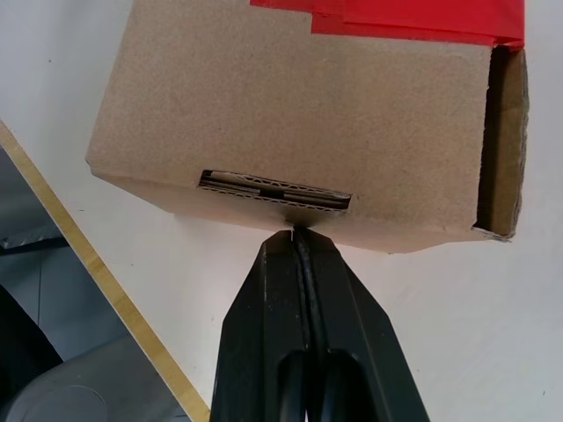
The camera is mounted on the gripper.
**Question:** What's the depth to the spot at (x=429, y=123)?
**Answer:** 7.7 centimetres

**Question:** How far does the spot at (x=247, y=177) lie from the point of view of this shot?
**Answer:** 7.5 centimetres

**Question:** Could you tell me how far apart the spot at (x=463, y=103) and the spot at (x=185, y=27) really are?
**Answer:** 6.9 centimetres

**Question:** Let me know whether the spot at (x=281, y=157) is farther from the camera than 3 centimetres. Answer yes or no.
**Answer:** yes

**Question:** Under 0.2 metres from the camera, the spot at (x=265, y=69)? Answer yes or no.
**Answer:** yes

